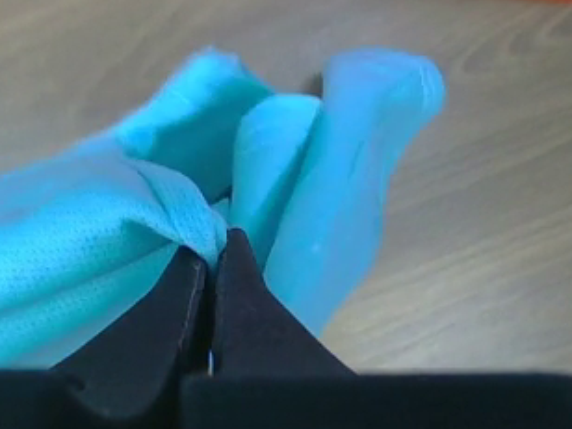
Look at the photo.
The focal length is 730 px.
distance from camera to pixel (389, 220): 39.6 centimetres
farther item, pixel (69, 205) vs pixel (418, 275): Pixel (418, 275)
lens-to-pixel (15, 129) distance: 38.6 centimetres
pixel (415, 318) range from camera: 40.2 centimetres
